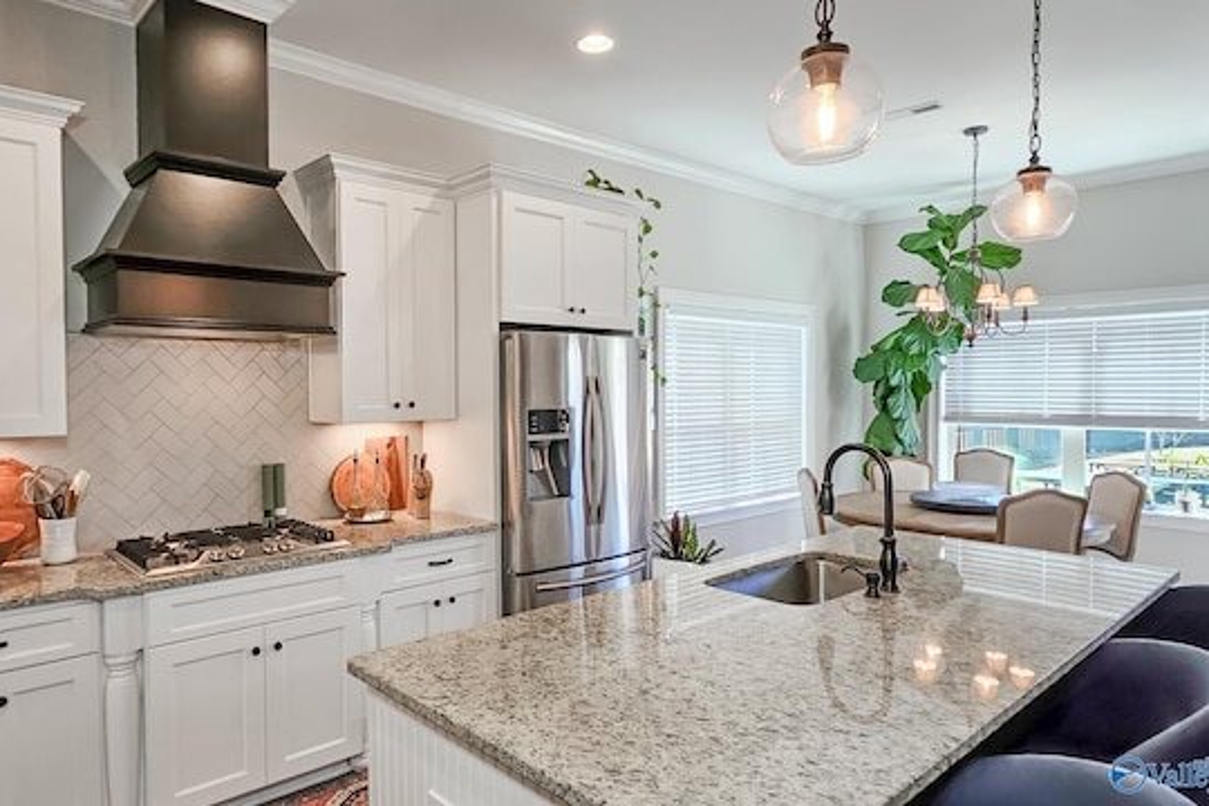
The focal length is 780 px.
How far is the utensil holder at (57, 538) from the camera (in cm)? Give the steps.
Edge pixels: (57, 518), (57, 565)
Actual size ~ 16.1 cm
Apparent size = 565 - 518 = 47 px
Depth = focal length * actual size / apparent size = 780 * 16.1 / 47 = 267.2 cm
